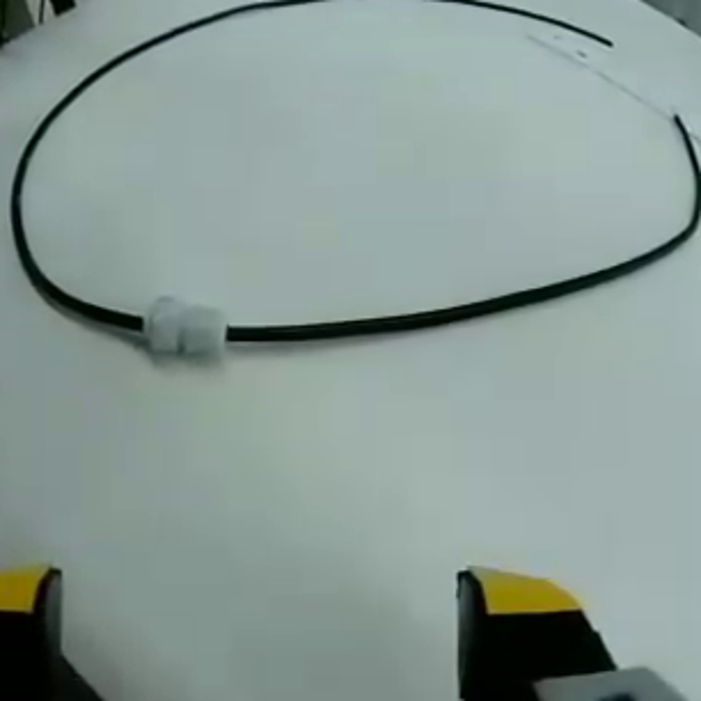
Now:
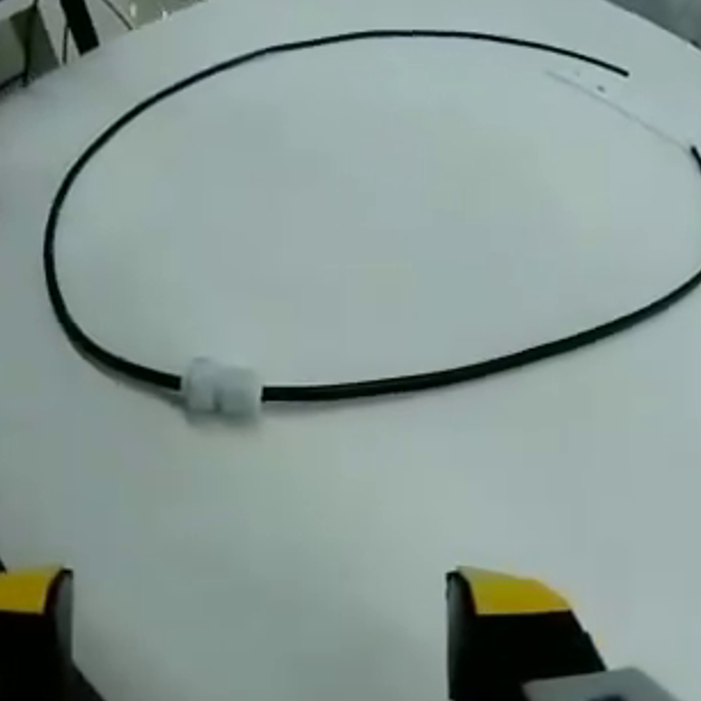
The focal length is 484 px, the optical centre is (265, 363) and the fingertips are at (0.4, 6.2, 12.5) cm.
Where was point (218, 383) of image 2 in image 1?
[182, 323]
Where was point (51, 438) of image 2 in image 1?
[15, 388]
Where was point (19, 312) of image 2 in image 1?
out of view
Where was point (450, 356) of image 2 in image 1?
[422, 301]
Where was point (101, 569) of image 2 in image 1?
[79, 537]
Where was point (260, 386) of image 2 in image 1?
[224, 325]
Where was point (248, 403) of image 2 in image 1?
[212, 343]
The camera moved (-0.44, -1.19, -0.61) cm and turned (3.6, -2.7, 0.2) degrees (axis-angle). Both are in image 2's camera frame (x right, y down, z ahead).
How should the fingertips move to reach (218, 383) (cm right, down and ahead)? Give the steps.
In image 1: (182, 323)
Lens distortion: small
Corrected for the turn = (182, 323) rotated by (-3.6, 2.7, -0.2) degrees = (205, 354)
Shift in y = 354 - 383 = -29 px
Pixels from centre = 354 - 363 = -9 px
Depth = (focal length × move down - pixels from centre × move ahead) / shift = (484 × (-1.19) - (-9) × (-0.61)) / (-29) = (-575.96 - 5.49) / (-29) = -581.45 / (-29) = 20.1 cm
Right of the camera = (x - centre x) × depth / focal length = (218 - 265) × 20.1 / 484 = -2.0 cm
Down from the camera = (y - centre y) × depth / focal length = (383 - 363) × 20.1 / 484 = 0.8 cm
From the fingertips = (right, down, depth) - fingertips = (-2.0, 0.8, 20.1) - (0.4, 6.2, 12.5) = (-2.4, -5.4, 7.6) cm
Between the fingers? no
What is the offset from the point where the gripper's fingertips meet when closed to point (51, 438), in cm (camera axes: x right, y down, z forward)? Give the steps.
In image 1: (15, 388)
Lens distortion: too large to triangulate
Depth by eye ≈ 20.9 cm
Right of the camera ≈ -10.0 cm
Down from the camera ≈ 3.5 cm
From the fingertips = (right, down, depth) - fingertips = (-10.0, 3.5, 20.9) - (0.4, 6.2, 12.5) = (-10.4, -2.7, 8.4) cm
Between the fingers? no
